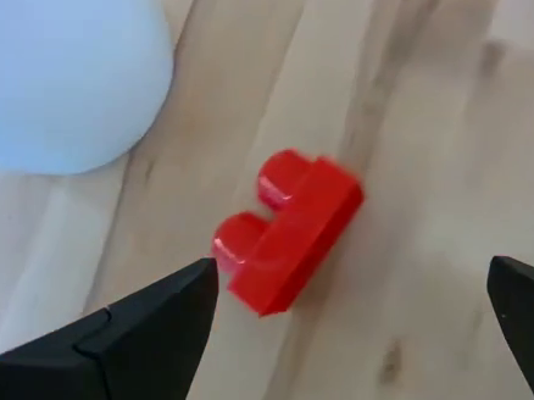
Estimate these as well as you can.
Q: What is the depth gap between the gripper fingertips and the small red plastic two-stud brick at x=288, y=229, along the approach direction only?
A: 3.9 cm
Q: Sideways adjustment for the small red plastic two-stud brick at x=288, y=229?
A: 2.2 cm to the left
